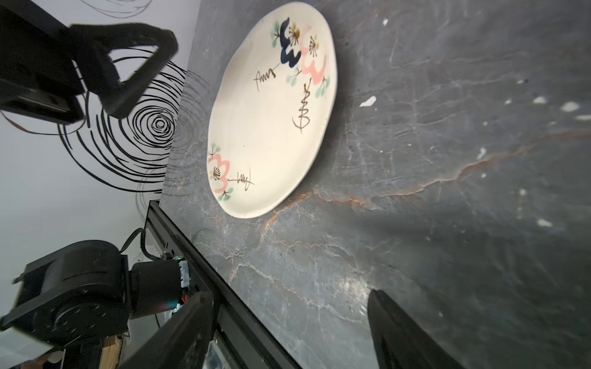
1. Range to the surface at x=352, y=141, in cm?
The surface at x=352, y=141 sits about 14.9 centimeters away.
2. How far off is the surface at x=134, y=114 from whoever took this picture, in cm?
Approximately 48.5 centimeters.
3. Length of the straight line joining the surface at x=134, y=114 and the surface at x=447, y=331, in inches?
About 24.6 inches.
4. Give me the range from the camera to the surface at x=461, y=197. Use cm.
Maybe 10.3 centimeters.
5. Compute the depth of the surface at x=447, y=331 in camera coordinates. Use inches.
It's 3.9 inches away.
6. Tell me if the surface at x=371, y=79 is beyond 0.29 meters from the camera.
No.
